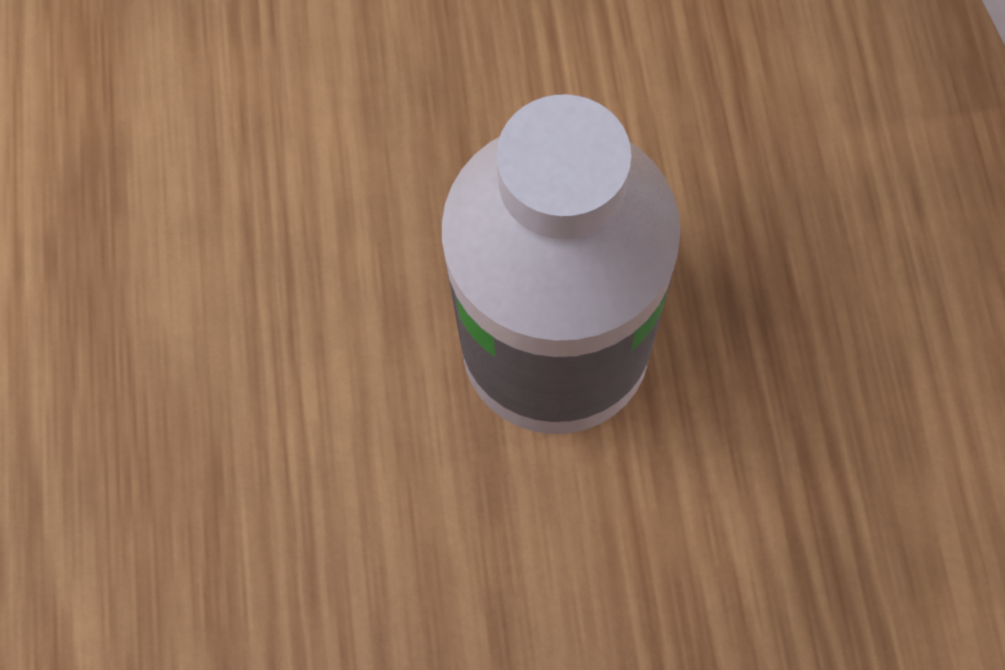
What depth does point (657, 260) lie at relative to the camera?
0.318m

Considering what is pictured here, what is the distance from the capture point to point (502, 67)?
449 millimetres

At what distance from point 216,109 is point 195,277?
6.2cm

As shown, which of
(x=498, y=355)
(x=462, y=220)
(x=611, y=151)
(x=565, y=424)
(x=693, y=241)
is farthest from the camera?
(x=693, y=241)

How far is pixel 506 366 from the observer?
0.351 meters

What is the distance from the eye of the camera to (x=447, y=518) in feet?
1.309

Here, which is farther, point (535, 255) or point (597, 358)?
point (597, 358)

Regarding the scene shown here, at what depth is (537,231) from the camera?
295 millimetres

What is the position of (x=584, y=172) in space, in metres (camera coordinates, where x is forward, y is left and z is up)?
(0.287, -0.018, 0.036)

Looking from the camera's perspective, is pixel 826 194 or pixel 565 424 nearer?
pixel 565 424

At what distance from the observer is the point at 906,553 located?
392 mm

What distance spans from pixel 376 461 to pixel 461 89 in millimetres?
134

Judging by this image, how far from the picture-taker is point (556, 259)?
0.303 meters

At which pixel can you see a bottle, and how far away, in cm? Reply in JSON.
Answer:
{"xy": [559, 264], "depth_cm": 30.4}

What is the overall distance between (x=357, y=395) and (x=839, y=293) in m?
0.159

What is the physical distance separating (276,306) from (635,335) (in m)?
0.139

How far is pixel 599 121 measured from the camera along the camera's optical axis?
0.955ft

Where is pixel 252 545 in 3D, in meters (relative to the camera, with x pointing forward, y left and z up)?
(0.398, 0.077, -0.065)
